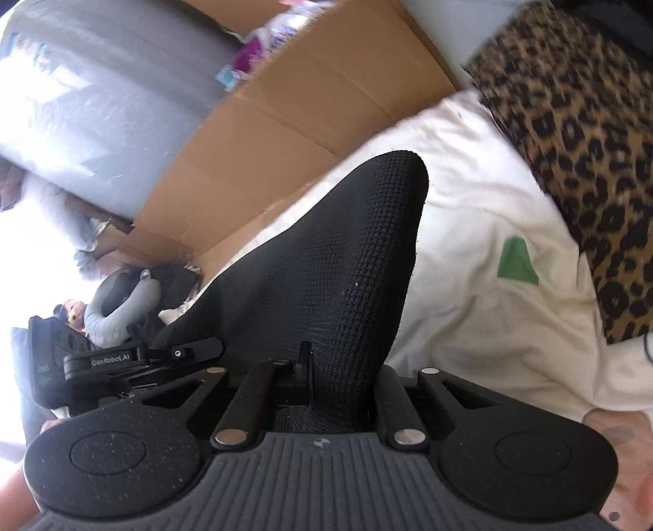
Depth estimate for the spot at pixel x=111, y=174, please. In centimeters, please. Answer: about 53.9 centimeters
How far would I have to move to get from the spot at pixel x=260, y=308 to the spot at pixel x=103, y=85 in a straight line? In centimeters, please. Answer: about 54.5 centimeters
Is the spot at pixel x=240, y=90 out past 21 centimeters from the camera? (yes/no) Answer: yes
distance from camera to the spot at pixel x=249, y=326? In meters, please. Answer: about 0.172 meters
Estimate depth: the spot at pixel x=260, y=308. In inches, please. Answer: about 6.7 inches
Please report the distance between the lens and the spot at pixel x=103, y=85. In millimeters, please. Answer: about 357 millimeters
